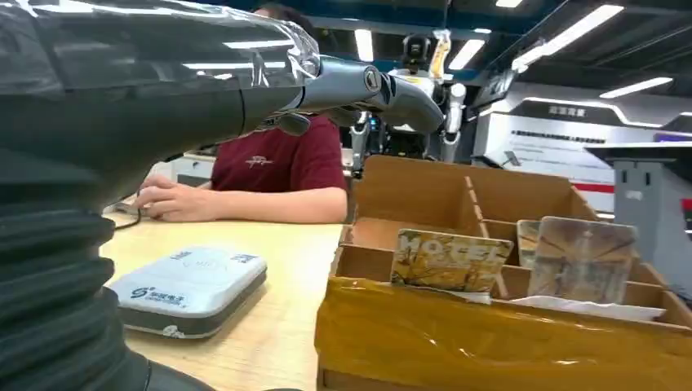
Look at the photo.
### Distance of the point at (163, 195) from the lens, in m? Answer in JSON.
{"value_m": 0.505}

